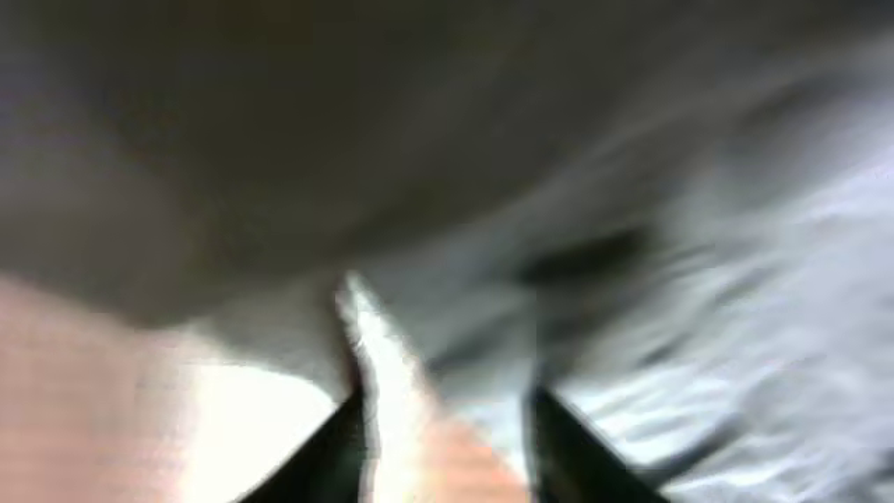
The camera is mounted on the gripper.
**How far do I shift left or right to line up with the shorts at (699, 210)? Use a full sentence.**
The sideways correction needed to align the end effector with the shorts at (699, 210) is 0.048 m to the right.

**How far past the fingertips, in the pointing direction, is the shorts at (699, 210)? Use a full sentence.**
Ignoring sideways offset, the shorts at (699, 210) is ahead of the fingertips along the gripper's axis by 0.010 m.

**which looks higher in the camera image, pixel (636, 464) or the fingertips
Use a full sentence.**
In the camera image, the fingertips appear higher than pixel (636, 464).

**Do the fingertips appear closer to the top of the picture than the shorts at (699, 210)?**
No.

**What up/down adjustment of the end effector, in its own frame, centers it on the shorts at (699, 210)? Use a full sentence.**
For the arm to point straight at the shorts at (699, 210), its up/down shift in the gripper's frame is 0.042 m up.

